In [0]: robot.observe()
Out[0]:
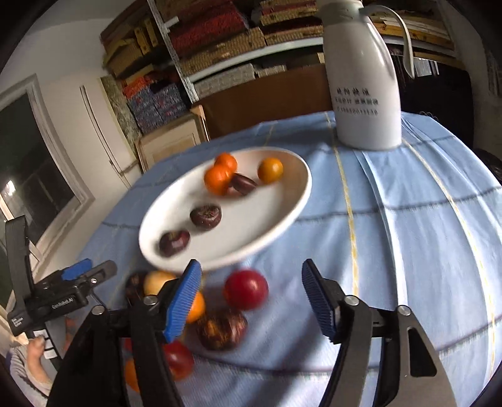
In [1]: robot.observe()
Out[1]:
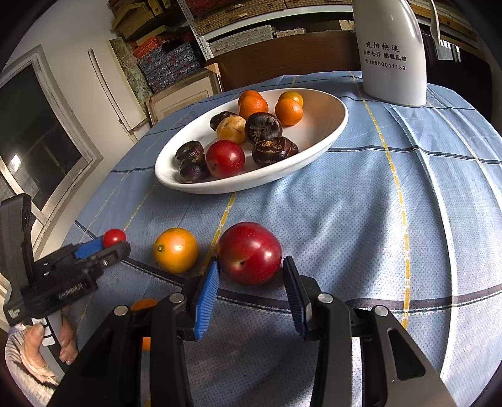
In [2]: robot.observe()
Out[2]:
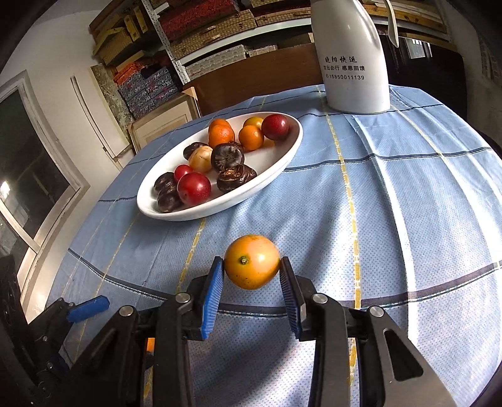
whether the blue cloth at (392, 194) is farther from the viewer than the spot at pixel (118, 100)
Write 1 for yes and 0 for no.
0
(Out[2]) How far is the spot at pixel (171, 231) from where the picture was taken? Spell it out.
Nine inches
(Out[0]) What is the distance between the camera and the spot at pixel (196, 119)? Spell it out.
Forty-two inches
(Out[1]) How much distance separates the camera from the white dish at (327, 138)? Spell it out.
Six inches
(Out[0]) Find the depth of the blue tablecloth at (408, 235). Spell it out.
Six inches
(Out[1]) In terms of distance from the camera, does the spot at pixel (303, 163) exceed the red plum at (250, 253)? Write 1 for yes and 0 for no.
1
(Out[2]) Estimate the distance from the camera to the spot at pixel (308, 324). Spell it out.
Three inches
